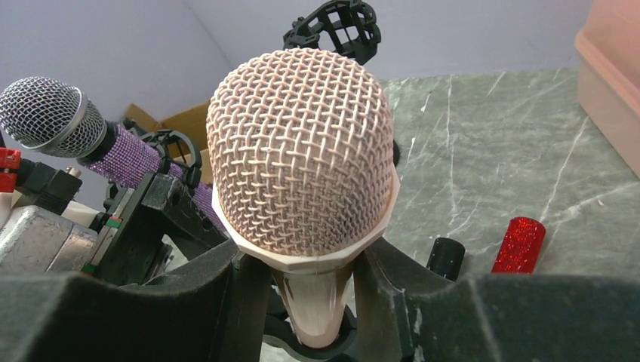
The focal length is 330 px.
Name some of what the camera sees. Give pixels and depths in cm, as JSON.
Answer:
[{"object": "peach-beige microphone", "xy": [302, 151], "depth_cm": 6.5}, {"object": "purple microphone", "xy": [132, 158], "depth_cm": 25.8}]

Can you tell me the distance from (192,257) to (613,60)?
47.4cm

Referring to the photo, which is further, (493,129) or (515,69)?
(515,69)

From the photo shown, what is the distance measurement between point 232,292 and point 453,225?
0.435 metres

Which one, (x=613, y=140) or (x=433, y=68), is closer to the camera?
(x=613, y=140)

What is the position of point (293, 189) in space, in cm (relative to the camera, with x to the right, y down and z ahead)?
(-0.7, 0.2, 6.8)

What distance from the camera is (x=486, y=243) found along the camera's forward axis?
1.403ft

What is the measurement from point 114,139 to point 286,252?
0.228 m

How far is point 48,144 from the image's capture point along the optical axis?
21.1 centimetres

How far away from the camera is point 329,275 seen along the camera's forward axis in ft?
0.332

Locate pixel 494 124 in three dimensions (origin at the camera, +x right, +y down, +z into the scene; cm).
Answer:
(27.4, -9.0, 52.8)

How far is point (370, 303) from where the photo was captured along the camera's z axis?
7.9 cm

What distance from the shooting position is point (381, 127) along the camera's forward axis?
0.073 metres

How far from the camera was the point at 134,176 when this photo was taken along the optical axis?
0.873ft

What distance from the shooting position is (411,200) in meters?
0.509

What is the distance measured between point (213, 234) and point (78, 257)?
0.073 m

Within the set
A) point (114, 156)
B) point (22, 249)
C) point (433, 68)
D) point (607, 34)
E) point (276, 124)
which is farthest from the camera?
point (433, 68)

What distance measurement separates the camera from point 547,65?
21.61 inches
